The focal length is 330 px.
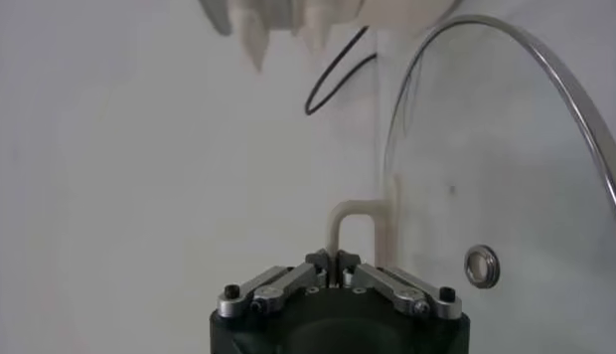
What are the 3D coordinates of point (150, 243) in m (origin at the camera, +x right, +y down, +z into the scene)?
(-0.266, 0.112, 0.552)

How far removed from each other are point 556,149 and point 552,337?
10.4 cm

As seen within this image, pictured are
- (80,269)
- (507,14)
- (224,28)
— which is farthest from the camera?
(80,269)

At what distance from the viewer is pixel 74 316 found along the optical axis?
0.551 m

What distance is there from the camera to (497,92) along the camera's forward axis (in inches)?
8.78

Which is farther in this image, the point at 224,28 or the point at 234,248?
the point at 234,248

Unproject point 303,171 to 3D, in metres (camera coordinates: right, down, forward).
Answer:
(-0.008, -0.009, 0.558)

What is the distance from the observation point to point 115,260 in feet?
1.807

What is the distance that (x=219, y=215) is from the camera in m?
0.554

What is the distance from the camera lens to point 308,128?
559 mm

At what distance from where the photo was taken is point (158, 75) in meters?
0.555

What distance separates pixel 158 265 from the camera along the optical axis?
55.2cm

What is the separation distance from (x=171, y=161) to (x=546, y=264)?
0.527 m

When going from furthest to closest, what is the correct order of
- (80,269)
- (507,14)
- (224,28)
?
(80,269) → (224,28) → (507,14)

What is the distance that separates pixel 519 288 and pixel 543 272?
0.085 feet

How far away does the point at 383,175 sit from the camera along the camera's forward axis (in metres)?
0.548

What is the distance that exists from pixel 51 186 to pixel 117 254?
0.159m

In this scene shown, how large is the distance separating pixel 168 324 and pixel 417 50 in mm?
564

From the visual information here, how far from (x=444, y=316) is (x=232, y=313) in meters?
0.095

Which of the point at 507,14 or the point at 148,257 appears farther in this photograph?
the point at 148,257

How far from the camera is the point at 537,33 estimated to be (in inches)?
7.29

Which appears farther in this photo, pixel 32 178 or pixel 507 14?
pixel 32 178

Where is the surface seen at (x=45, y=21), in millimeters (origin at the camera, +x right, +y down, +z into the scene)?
(-438, -258, 551)
